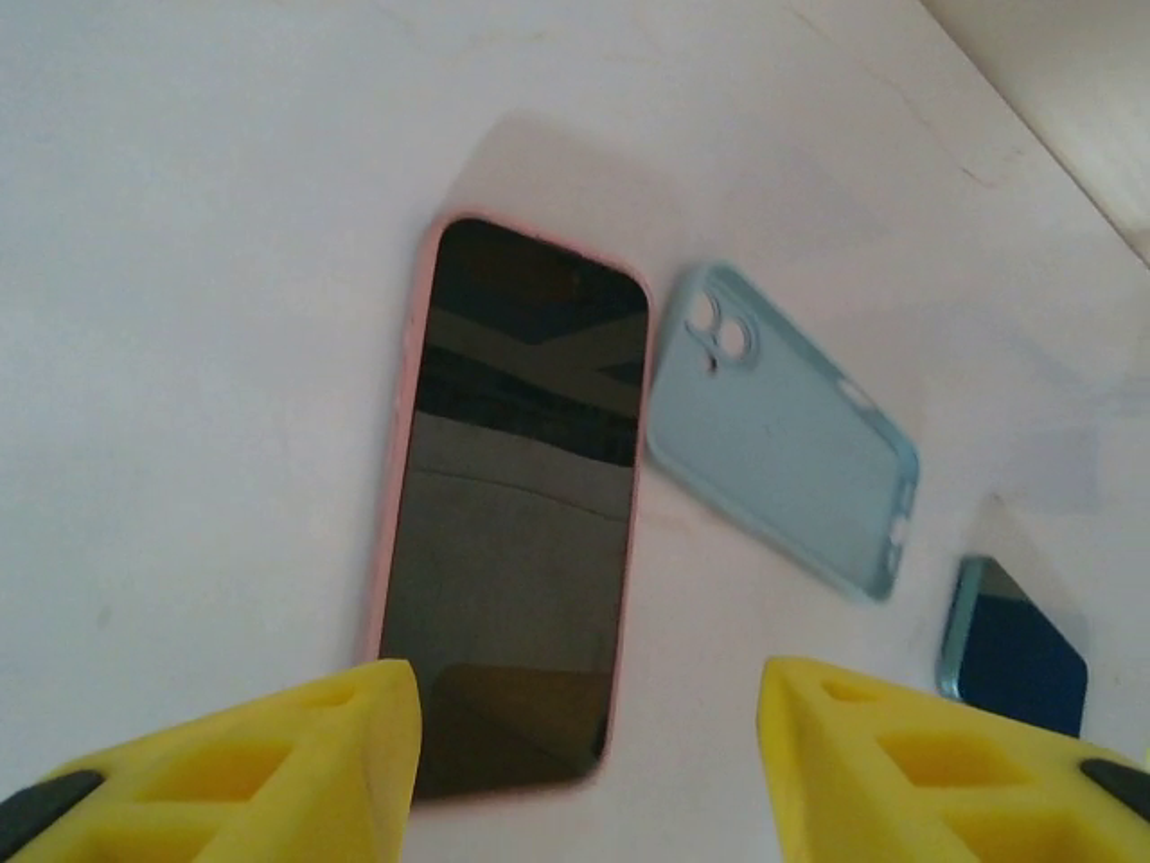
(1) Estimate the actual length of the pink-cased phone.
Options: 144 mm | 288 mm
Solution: 144 mm
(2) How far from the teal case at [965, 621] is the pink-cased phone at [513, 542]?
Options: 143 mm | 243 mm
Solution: 243 mm
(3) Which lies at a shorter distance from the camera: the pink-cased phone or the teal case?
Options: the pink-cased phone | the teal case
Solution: the pink-cased phone
